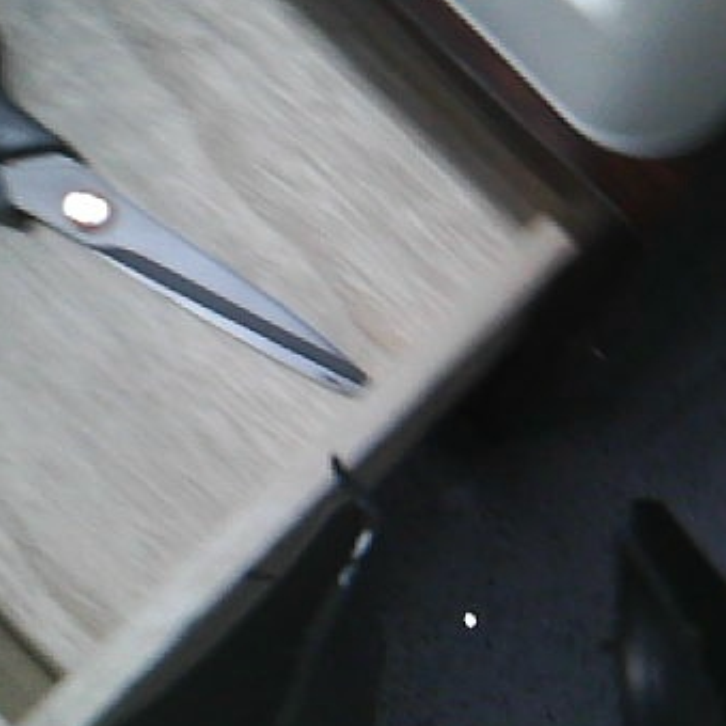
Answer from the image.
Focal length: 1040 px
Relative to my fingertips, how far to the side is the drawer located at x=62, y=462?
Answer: 100 millimeters to the left
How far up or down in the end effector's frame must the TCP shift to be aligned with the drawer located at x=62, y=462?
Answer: 47 millimeters down
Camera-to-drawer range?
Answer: ~234 millimeters
